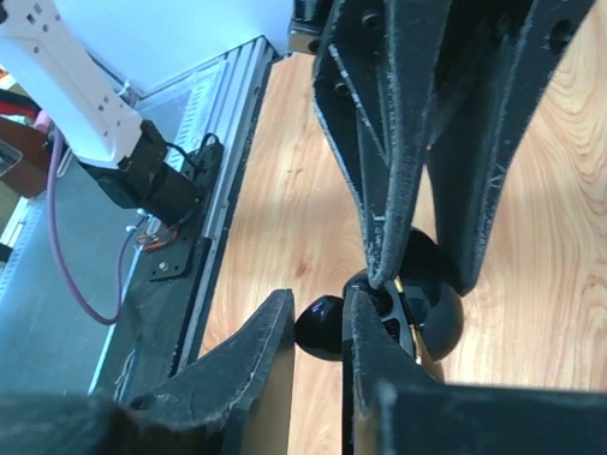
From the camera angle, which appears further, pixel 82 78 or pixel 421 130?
pixel 82 78

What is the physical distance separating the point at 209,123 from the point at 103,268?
25.5 centimetres

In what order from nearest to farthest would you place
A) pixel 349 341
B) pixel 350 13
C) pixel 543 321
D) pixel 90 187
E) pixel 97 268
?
pixel 349 341
pixel 350 13
pixel 543 321
pixel 97 268
pixel 90 187

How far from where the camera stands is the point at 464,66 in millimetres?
166

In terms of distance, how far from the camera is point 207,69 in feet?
2.815

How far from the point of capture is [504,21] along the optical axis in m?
0.147

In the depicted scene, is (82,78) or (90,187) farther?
(90,187)

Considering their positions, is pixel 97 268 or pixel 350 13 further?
pixel 97 268

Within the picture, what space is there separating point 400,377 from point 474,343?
0.312m

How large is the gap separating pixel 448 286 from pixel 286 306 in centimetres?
5.2

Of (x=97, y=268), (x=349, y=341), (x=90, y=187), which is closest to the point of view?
(x=349, y=341)

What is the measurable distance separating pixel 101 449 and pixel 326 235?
0.482 m

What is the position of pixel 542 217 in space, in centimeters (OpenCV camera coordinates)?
(18.4, -0.7, 38.6)

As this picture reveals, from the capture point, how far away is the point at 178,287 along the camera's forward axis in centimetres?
60.5

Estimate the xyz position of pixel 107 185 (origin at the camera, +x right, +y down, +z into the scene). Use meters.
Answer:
(-0.210, -0.045, 0.570)

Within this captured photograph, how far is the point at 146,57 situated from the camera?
0.891m

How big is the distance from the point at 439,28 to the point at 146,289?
57.2 centimetres

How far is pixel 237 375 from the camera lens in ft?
0.279

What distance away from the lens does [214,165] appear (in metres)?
0.683

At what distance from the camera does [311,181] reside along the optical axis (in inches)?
22.36

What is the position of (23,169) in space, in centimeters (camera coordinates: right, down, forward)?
(-51.6, -10.6, 98.2)

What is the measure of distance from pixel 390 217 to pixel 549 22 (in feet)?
0.221

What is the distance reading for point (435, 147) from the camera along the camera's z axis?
0.597 ft
